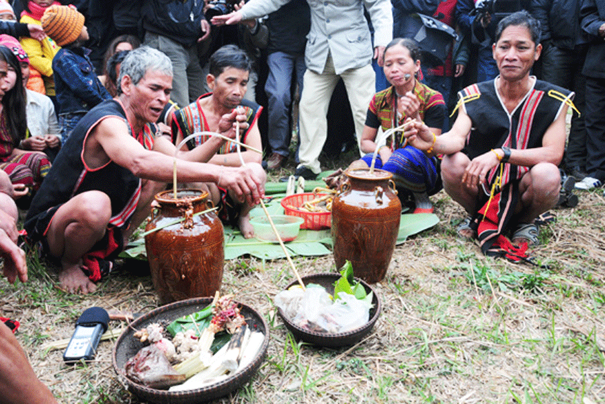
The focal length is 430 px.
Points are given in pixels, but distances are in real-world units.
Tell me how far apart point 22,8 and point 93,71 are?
1.34 meters

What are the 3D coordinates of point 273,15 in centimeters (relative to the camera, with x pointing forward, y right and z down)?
(527, -36, -227)

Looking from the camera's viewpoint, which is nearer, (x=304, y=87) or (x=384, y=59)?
(x=384, y=59)

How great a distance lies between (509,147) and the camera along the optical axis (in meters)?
3.28

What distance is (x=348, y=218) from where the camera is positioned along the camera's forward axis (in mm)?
2605

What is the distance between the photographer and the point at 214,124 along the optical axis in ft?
11.6

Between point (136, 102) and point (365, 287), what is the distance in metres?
1.77

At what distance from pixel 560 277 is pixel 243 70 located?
2715 millimetres

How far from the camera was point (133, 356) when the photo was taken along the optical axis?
6.25 ft

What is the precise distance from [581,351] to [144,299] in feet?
7.70

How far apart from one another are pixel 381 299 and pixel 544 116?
1.90 metres

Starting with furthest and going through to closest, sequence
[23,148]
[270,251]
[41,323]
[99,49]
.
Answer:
[99,49]
[23,148]
[270,251]
[41,323]

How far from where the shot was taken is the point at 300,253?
10.3ft

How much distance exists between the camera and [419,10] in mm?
4973

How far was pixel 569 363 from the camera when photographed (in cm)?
197

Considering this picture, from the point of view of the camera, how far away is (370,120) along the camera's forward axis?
426 centimetres

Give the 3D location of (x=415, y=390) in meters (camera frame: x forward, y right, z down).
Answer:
(1.84, 0.48, 0.80)

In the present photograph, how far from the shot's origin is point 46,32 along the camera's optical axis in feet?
13.3

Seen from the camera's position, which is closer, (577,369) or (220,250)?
(577,369)

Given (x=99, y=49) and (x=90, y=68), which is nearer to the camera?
(x=90, y=68)

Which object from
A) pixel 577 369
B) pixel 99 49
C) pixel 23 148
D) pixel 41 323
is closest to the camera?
pixel 577 369

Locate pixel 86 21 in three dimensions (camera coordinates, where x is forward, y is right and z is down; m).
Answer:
(4.86, -2.44, -2.03)

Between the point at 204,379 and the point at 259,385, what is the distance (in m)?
0.26
